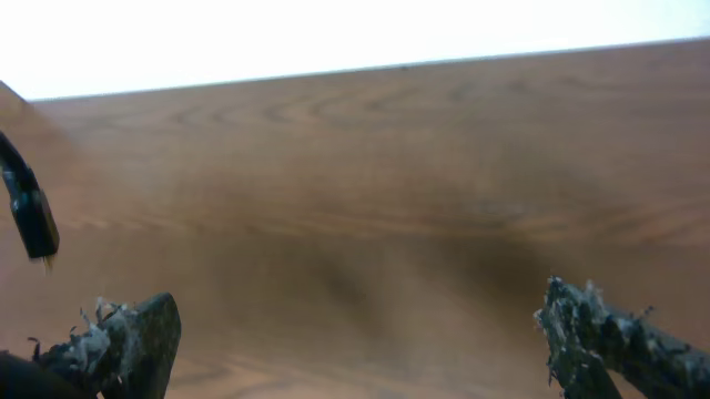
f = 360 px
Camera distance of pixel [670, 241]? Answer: Approximately 39.3 cm.
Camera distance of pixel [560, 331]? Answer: Approximately 8.6 cm.
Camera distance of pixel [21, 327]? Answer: Approximately 50.9 cm.
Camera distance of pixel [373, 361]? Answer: Approximately 38.7 cm.
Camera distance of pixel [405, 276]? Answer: Approximately 43.3 cm.
